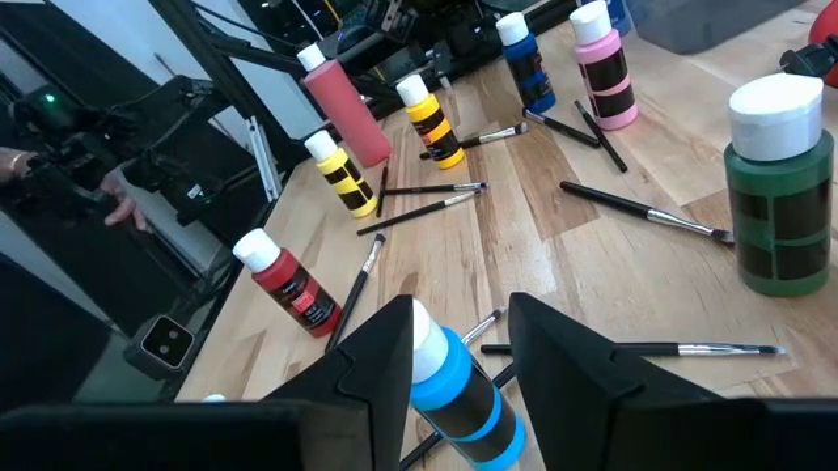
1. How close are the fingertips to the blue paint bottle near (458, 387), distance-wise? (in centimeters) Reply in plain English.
From the fingertips, the distance to the blue paint bottle near (458, 387) comes to 7.2 centimeters.
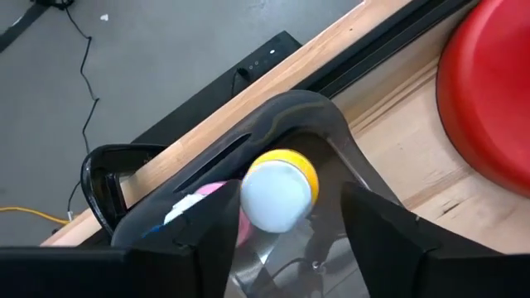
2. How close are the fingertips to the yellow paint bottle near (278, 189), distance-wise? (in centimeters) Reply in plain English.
From the fingertips, the distance to the yellow paint bottle near (278, 189) comes to 1.8 centimeters.
